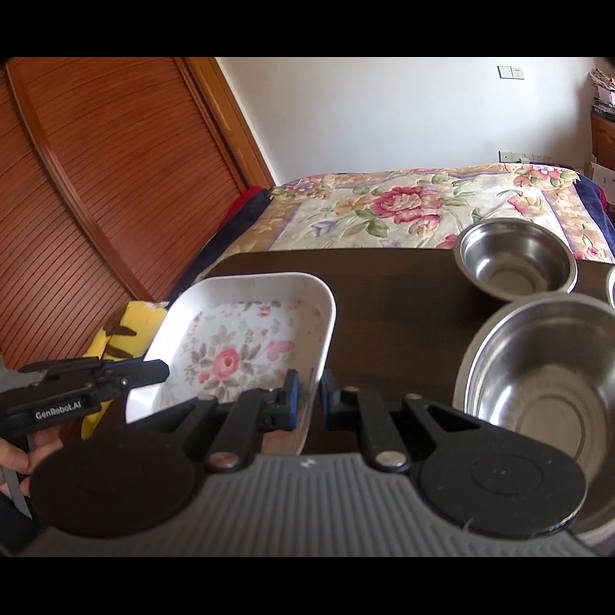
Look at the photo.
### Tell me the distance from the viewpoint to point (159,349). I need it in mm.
183 millimeters

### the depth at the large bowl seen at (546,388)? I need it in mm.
159 millimeters

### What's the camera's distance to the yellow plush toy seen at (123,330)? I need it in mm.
603 millimeters

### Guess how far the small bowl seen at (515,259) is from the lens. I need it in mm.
245 millimeters

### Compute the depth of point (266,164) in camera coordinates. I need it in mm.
2021 millimeters

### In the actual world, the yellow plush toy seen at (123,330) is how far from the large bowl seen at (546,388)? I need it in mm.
787 millimeters

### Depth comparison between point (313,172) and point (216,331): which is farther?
Point (313,172)

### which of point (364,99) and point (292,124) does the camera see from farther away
Point (292,124)

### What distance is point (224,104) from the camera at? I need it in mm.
1585 millimeters

